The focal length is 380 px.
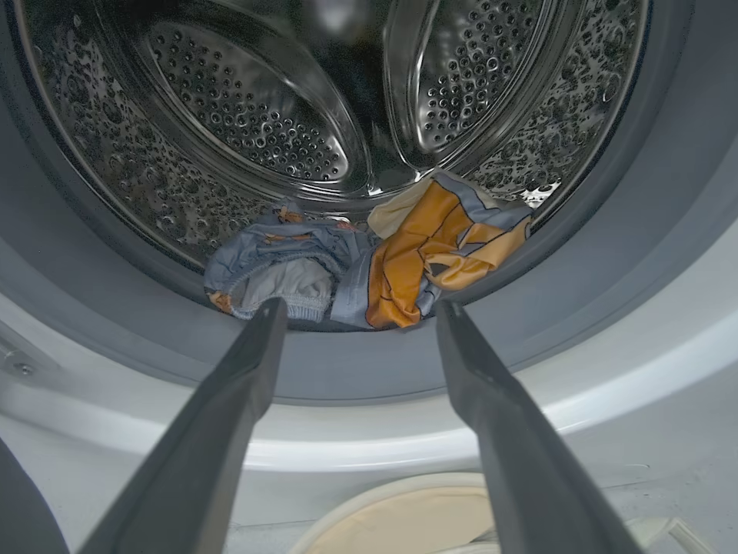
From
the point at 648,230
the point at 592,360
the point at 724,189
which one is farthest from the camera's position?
the point at 592,360

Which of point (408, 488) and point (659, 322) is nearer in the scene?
point (659, 322)

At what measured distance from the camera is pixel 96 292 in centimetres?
18.7

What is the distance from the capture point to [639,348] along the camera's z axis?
208mm

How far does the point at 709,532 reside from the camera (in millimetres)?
405

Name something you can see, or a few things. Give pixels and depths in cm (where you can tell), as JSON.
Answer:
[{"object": "clothes", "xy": [360, 261], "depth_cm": 29.0}, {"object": "steel drum", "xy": [252, 115]}, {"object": "grey rubber ring", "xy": [576, 269]}]

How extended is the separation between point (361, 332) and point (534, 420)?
22.2 cm

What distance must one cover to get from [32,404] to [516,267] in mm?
320

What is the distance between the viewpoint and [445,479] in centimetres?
31.0

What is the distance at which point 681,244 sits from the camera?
158 millimetres

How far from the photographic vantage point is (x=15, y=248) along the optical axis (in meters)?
0.153

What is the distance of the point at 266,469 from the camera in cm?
29.4

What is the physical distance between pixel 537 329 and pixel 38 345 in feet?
0.920

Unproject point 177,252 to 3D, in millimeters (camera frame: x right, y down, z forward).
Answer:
(-129, -16, 253)

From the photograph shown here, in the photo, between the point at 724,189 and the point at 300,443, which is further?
the point at 300,443

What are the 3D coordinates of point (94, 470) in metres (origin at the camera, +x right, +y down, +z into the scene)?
(-0.206, 0.146, 0.280)

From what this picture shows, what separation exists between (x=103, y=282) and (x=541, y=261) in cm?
25.4

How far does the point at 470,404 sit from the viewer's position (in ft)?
0.269
